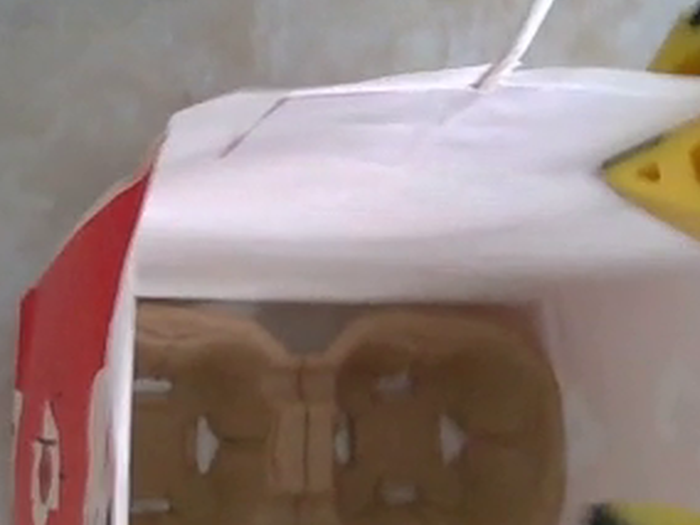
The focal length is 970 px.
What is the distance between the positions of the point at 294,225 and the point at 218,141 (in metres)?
0.078

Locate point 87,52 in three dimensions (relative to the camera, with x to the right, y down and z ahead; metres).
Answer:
(-0.121, -0.097, 0.434)

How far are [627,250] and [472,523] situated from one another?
0.485ft

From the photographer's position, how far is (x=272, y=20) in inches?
18.83

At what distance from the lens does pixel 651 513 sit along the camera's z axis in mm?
91

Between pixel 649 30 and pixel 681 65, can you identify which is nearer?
pixel 681 65

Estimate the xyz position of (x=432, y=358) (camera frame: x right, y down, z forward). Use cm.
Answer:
(3.3, 3.8, 40.6)

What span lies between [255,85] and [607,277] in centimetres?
19.3

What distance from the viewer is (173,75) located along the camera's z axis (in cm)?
44.9

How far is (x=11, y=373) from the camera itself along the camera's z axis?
38.7 centimetres

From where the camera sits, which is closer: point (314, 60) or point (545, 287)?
point (545, 287)

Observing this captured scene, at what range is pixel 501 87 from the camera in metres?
0.176

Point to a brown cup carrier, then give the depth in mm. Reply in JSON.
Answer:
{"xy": [338, 442], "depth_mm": 393}

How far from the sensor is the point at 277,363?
1.265ft

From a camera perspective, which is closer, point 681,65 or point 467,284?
point 681,65

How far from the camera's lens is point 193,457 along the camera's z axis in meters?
0.384

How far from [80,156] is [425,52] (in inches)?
7.62

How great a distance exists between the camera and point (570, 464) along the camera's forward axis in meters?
0.415
